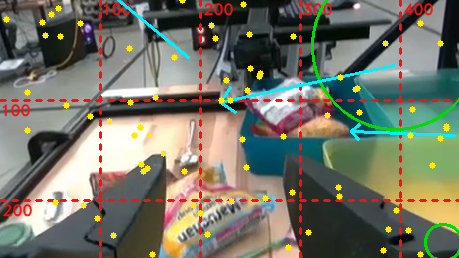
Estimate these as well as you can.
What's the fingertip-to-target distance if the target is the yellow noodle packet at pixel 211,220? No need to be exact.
I'd put it at 31 centimeters.

